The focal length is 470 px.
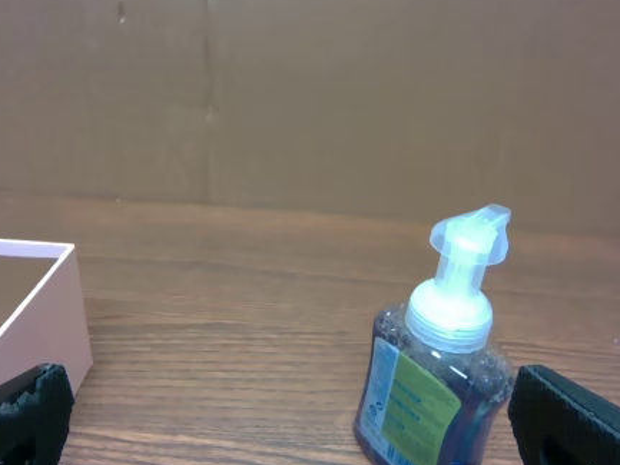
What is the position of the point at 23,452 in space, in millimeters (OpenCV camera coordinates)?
(-52, 40, 82)

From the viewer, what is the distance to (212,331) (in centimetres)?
39.6

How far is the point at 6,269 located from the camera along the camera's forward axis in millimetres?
306

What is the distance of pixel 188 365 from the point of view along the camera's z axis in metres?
0.357

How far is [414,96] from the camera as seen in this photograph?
0.563m

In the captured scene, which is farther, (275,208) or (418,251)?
(275,208)

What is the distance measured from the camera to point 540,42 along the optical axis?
0.538m

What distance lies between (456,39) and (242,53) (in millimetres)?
246

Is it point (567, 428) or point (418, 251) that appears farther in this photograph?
point (418, 251)

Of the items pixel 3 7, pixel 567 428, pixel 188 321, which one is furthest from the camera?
pixel 3 7

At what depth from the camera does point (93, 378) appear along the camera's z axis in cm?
33.5

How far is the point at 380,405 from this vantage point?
10.80 inches

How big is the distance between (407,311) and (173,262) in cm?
30.7

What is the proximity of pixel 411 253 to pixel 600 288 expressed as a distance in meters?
0.202

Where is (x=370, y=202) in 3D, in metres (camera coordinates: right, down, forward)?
(0.080, -0.040, 0.626)

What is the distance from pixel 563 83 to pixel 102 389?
583mm

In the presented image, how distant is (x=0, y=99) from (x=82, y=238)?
0.218m

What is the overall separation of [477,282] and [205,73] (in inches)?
17.03

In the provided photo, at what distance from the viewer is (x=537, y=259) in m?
0.564

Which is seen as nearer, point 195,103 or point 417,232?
point 195,103

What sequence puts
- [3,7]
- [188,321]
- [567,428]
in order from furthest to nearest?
[3,7] → [188,321] → [567,428]

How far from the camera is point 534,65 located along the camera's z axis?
0.549m

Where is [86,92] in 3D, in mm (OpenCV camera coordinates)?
(-275, -173, 551)
